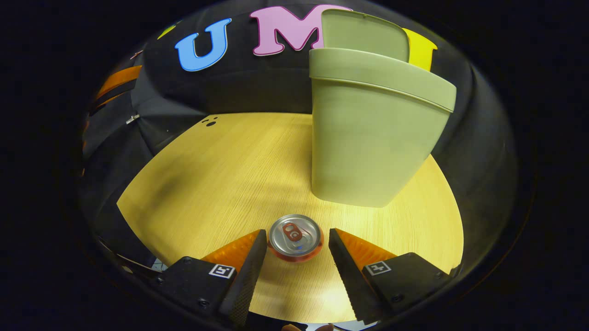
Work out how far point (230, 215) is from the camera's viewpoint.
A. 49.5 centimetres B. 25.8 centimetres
B
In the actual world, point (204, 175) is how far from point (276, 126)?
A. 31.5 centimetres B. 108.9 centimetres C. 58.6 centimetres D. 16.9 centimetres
A
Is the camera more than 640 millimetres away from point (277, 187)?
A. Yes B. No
B
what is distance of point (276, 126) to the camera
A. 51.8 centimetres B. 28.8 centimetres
A
